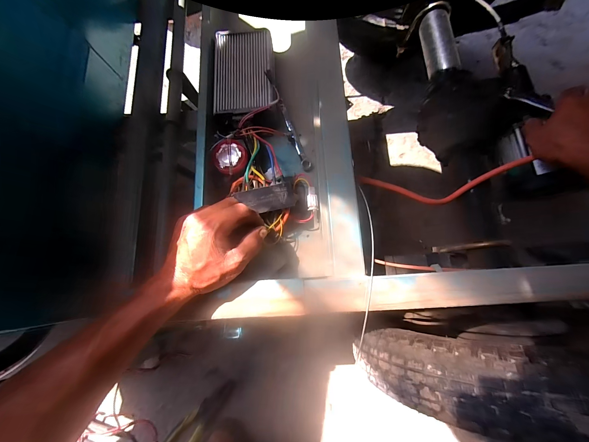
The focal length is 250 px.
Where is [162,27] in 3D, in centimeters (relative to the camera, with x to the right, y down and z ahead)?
(-23.5, -34.5, 45.2)

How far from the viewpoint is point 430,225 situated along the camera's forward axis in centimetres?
64.1

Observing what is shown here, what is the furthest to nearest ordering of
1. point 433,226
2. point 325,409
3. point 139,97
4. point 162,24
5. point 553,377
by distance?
point 433,226, point 325,409, point 162,24, point 139,97, point 553,377

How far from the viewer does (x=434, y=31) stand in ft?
1.682

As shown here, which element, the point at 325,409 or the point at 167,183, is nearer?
the point at 167,183

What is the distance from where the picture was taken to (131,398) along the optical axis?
0.539 m

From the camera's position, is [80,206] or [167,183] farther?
[80,206]

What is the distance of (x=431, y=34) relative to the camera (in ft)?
1.691

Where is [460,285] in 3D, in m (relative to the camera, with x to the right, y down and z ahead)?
(0.194, 0.075, 0.296)

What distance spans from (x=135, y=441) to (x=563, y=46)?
61.33 inches

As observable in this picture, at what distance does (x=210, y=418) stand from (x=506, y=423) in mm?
514

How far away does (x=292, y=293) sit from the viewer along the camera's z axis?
311 millimetres

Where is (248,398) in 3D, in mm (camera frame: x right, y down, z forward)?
(-99, 380, 543)

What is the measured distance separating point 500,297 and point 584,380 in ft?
0.336

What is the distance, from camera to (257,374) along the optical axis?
0.567m

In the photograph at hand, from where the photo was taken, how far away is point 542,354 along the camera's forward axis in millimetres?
221

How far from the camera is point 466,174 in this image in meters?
0.460

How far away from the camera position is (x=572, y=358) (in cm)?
20.9

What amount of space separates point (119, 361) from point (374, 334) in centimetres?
30.2

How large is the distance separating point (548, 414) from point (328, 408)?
0.422 m

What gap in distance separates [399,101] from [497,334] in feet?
2.503

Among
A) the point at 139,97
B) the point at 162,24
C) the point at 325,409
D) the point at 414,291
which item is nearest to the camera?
the point at 414,291

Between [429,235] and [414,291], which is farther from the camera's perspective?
[429,235]
